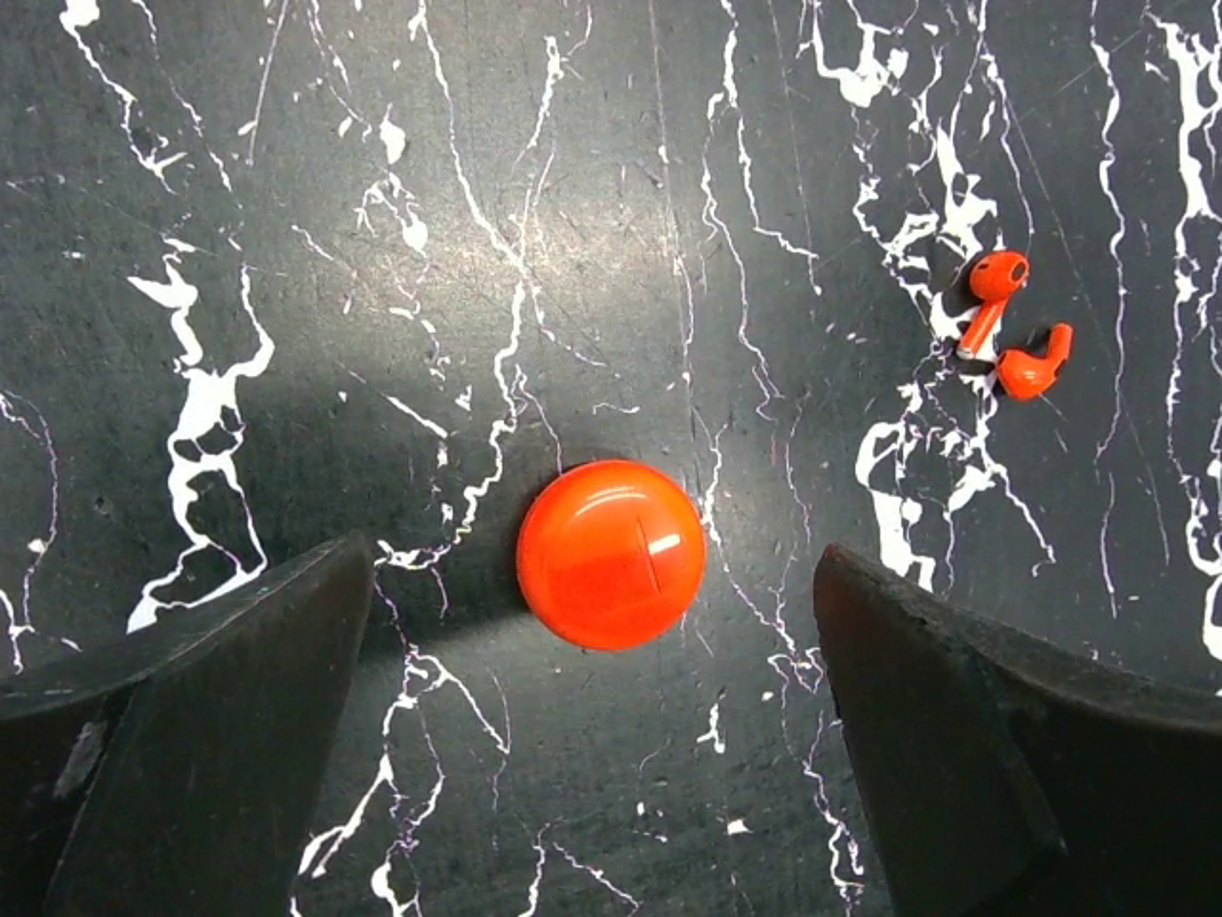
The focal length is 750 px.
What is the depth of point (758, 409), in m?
0.216
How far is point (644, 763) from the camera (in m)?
0.219
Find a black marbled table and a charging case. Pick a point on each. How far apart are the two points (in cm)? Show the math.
Black marbled table: pixel (384, 287), depth ≈ 18.2 cm
Charging case: pixel (611, 554), depth ≈ 18.4 cm
Gap across the image ≈ 8.5 cm
Depth gap = 18.4 - 18.2 = 0.2 cm
Total distance = √(gap across the image² + depth gap²) = √(8.5² + 0.2²) = 8.5 cm
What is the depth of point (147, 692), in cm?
7.9
